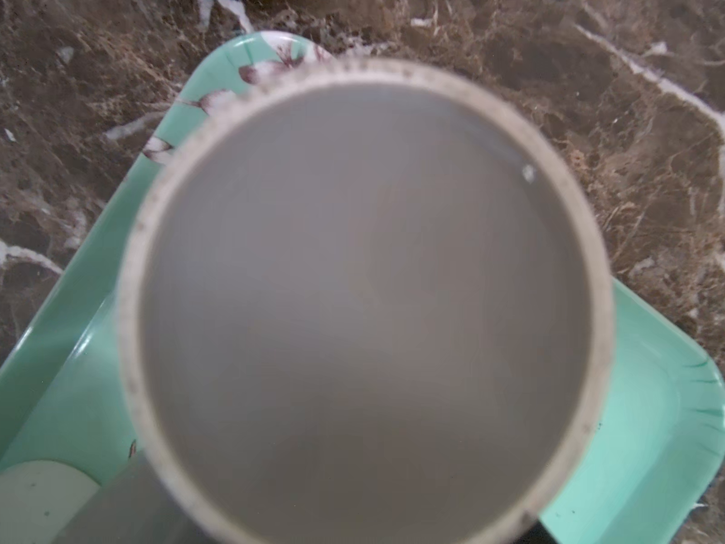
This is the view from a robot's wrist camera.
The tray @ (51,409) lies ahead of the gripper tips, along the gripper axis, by 4.8 cm.
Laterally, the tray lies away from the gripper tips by 18.6 cm to the left.
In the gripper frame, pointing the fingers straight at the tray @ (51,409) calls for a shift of 18.6 cm to the left and 4.4 cm down.
